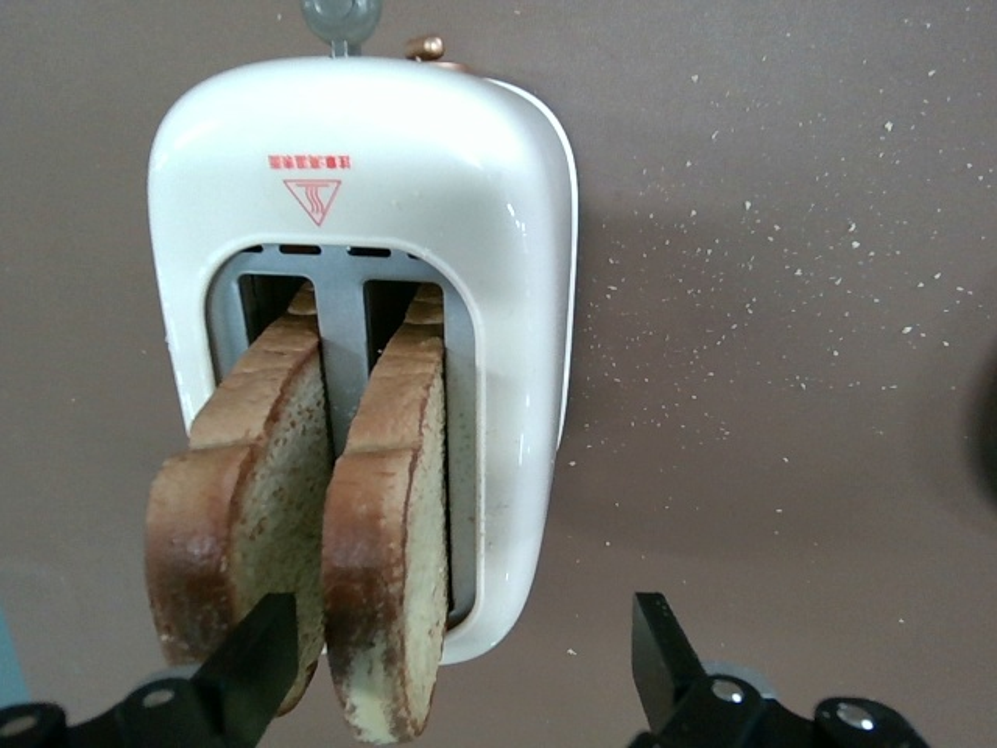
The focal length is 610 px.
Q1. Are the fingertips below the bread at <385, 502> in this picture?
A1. Yes.

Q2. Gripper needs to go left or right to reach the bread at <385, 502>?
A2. Left.

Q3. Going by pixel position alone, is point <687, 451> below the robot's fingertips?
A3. No.

